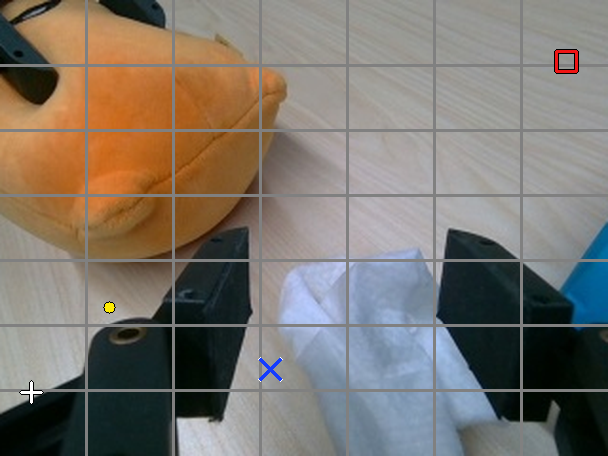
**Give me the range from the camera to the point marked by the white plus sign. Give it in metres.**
approximately 0.168 m

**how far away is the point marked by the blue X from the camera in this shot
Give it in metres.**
approximately 0.163 m

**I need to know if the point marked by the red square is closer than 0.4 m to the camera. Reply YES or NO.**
YES

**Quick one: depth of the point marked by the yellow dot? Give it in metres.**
approximately 0.190 m

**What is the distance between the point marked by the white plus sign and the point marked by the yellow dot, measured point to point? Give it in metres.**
approximately 0.044 m

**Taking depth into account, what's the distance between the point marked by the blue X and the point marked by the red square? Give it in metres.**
approximately 0.269 m

